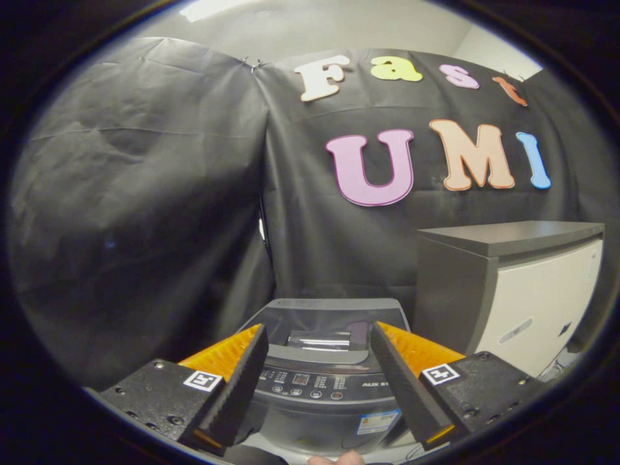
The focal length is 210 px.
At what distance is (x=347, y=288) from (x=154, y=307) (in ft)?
1.270

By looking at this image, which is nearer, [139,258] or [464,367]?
[464,367]

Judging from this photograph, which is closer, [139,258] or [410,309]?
[139,258]

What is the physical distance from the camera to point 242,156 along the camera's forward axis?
39.4cm

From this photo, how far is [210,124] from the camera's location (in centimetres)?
34.7

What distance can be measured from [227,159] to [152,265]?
27.4 cm

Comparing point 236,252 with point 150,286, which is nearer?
point 150,286

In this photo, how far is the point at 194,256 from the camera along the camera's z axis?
0.376 metres

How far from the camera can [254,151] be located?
404mm

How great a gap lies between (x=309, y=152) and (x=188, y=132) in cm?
25.1

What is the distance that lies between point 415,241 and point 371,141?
244mm

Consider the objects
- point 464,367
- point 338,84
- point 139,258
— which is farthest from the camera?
point 338,84

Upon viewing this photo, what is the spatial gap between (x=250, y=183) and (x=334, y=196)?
178mm

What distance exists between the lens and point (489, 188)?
32.7 cm

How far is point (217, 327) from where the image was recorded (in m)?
0.397

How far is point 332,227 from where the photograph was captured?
411 mm

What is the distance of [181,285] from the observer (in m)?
0.353

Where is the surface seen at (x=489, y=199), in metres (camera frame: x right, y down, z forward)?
(0.387, -0.089, 0.331)

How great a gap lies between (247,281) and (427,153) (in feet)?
1.571

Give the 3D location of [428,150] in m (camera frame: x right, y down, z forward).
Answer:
(0.232, -0.190, 0.345)

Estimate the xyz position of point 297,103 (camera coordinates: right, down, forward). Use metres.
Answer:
(-0.031, -0.315, 0.371)

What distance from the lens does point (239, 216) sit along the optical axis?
42.7 cm

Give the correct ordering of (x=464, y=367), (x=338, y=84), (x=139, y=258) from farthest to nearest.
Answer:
(x=338, y=84) → (x=139, y=258) → (x=464, y=367)
